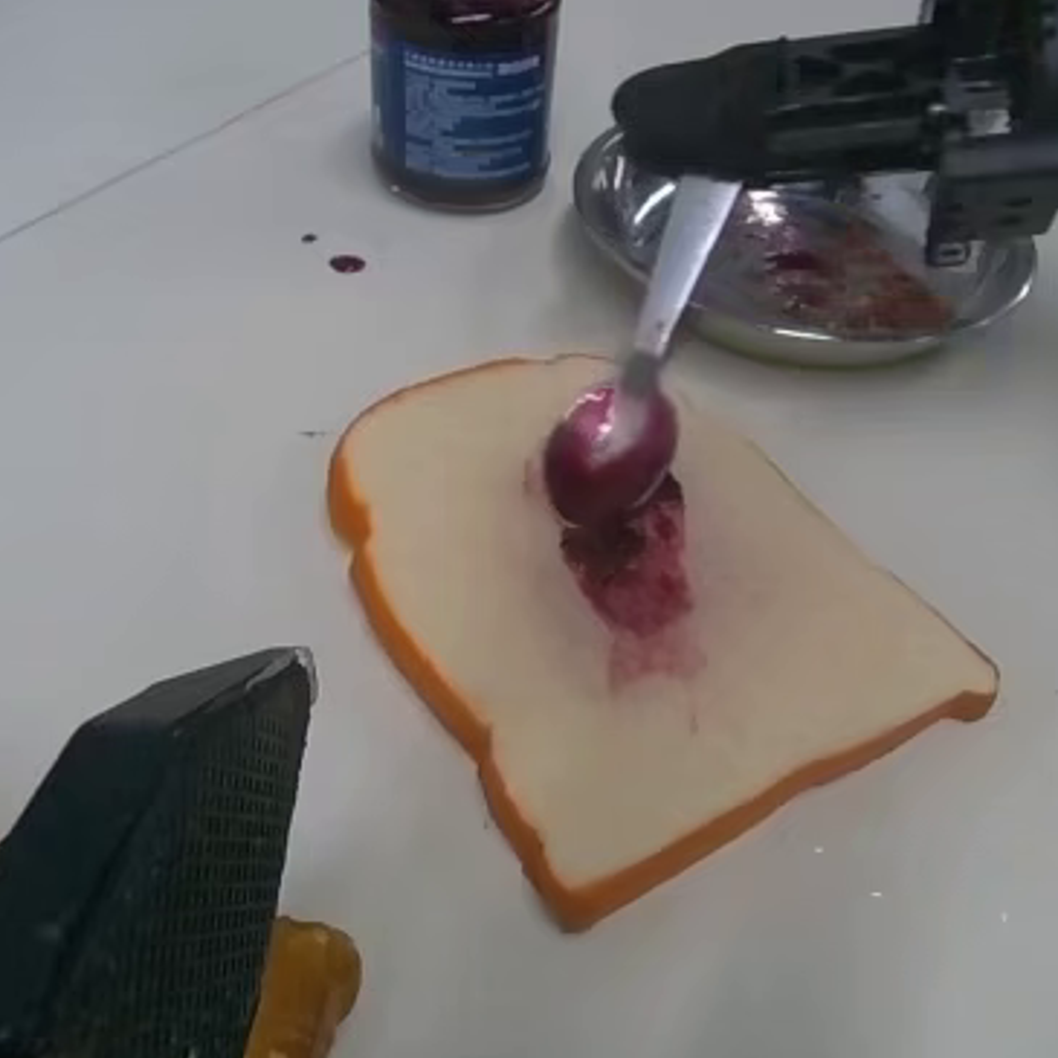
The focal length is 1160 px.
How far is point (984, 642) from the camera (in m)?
0.267
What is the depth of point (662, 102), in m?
0.271
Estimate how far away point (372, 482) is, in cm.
26.4
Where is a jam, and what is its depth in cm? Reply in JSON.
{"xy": [630, 531], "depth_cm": 25.9}
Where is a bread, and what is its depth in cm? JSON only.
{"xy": [659, 618], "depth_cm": 24.3}
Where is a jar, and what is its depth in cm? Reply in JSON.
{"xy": [462, 42], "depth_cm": 32.8}
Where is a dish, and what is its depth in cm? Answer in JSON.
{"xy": [847, 271], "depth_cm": 36.1}
